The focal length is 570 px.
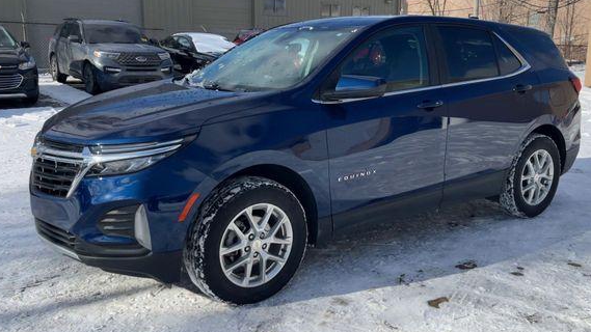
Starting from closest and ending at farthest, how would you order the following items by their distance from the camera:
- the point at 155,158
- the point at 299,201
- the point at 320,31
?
the point at 155,158 < the point at 299,201 < the point at 320,31

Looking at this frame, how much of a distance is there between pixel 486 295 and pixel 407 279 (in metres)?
0.51

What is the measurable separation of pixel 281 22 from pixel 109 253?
24633 millimetres

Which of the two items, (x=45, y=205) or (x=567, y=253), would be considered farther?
(x=567, y=253)

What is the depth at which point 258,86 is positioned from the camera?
153 inches

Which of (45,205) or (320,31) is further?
(320,31)

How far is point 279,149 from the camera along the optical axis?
3424 millimetres

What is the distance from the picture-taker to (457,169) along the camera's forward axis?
14.5 feet

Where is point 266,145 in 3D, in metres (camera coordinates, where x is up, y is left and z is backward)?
(0.12, 0.17, -3.37)

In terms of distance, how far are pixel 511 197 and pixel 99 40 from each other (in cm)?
1065

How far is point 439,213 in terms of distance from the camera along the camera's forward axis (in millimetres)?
5352

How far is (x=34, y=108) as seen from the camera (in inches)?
419

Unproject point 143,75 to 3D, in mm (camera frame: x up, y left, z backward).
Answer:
(1929, 3217, -12178)

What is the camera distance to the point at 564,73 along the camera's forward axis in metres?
5.38

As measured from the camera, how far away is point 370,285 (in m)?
3.74

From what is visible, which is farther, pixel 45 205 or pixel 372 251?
pixel 372 251

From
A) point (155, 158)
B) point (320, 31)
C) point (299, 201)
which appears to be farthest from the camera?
point (320, 31)

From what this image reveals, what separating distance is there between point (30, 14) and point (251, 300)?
2076 cm

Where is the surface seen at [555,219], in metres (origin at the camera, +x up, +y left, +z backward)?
(-0.48, -2.34, -5.15)

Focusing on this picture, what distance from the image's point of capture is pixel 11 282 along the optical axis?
12.3 feet

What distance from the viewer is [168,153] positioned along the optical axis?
10.2 feet

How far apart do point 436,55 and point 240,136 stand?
188 cm

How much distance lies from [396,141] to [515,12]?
39.9 metres
